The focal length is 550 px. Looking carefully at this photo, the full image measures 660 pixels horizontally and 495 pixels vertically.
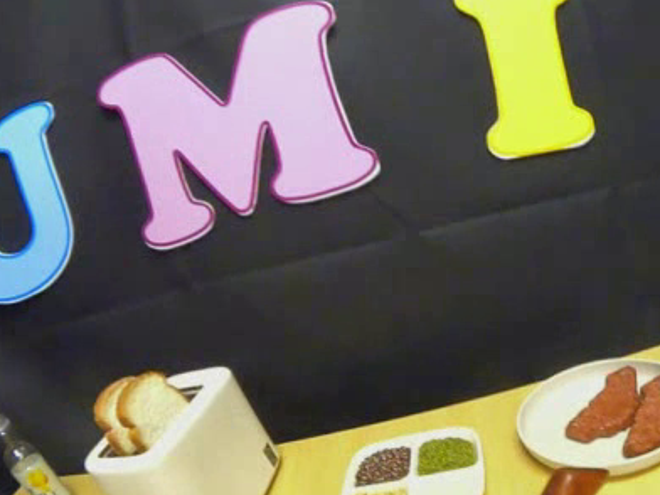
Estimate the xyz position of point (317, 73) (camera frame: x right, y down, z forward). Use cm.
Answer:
(-2.9, -27.3, 71.9)

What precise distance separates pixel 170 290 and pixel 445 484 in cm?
50.4

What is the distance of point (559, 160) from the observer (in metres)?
0.719

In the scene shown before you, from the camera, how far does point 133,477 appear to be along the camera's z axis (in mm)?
462

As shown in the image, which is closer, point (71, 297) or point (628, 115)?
point (628, 115)

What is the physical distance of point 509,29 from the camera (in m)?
0.691

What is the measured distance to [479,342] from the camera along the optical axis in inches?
30.41

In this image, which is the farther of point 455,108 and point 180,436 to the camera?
point 455,108

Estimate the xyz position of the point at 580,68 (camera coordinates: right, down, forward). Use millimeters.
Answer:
(347, -310, 692)

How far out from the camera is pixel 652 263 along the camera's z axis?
0.736 m

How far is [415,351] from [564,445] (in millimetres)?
330

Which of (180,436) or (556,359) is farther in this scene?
(556,359)

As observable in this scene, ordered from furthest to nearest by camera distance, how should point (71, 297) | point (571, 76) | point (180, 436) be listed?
point (71, 297)
point (571, 76)
point (180, 436)

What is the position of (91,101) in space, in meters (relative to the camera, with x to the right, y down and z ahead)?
(-0.376, -0.251, 0.742)

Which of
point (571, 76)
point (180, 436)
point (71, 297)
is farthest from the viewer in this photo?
point (71, 297)

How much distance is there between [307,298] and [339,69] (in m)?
0.368

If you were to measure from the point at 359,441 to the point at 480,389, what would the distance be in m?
0.250

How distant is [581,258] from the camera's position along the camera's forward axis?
0.742 metres

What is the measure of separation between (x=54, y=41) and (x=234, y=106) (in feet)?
1.176

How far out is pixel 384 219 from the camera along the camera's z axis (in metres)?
0.749

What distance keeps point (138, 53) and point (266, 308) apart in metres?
0.475

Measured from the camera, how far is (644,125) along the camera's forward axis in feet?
2.293

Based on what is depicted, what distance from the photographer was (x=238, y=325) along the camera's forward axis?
79.1 centimetres
